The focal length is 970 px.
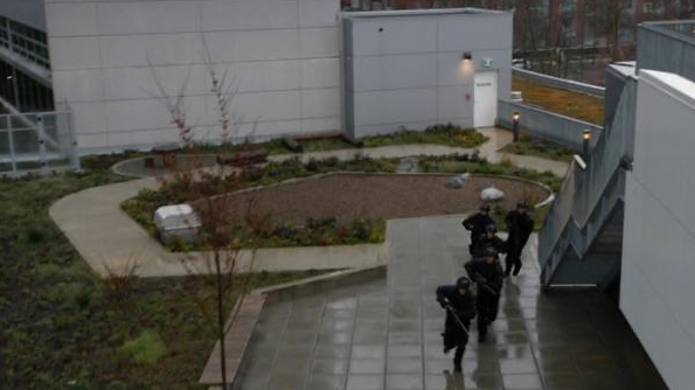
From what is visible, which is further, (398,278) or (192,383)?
(398,278)

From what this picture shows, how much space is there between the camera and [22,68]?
31.5 metres

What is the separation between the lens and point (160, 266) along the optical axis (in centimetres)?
1705

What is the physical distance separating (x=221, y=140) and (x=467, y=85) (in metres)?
7.90

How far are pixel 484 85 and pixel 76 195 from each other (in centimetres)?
1359

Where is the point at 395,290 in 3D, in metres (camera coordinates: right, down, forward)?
(0.77, 1.53, 15.46)

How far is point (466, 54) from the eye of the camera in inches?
1194

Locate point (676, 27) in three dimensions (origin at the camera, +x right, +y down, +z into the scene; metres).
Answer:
(4.19, -2.13, 12.25)

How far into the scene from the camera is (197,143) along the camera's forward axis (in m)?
27.9

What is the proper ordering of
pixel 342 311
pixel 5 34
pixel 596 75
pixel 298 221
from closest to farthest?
pixel 342 311 → pixel 298 221 → pixel 5 34 → pixel 596 75

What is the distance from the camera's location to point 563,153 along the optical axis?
26.3 metres

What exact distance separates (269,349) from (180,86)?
1651 cm

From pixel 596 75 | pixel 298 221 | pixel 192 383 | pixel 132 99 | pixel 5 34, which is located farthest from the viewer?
pixel 596 75

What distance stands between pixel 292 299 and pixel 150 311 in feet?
7.18

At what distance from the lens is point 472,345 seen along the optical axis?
1302 cm

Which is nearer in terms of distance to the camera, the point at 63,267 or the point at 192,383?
the point at 192,383

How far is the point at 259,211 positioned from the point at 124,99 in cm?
967

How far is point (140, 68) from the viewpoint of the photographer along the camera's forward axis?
2790cm

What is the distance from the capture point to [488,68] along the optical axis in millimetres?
30541

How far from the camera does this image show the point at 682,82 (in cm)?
810

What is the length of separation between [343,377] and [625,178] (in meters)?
4.38

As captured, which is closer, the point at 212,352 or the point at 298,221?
the point at 212,352

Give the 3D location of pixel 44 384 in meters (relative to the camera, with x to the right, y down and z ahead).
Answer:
(-3.66, 2.30, 11.76)
